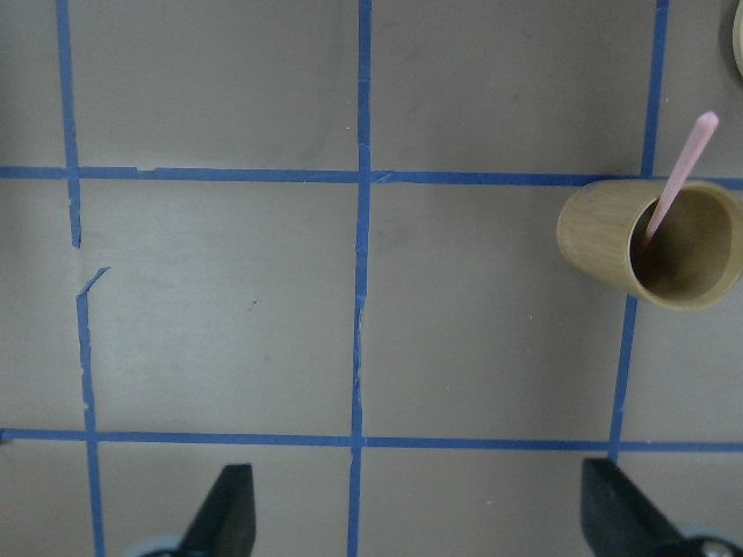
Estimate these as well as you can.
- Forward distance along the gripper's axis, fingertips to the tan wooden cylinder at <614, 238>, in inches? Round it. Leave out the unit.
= 8
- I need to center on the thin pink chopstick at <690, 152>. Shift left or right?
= right
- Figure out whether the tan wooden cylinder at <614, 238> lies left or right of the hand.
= right
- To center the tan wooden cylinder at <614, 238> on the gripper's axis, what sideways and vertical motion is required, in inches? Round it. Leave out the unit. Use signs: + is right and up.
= [6, 3]
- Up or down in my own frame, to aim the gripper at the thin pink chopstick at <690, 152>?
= up
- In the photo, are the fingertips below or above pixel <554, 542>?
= above
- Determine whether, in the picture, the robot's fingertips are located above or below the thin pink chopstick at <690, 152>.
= below
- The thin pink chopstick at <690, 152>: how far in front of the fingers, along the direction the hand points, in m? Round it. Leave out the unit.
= 0.12
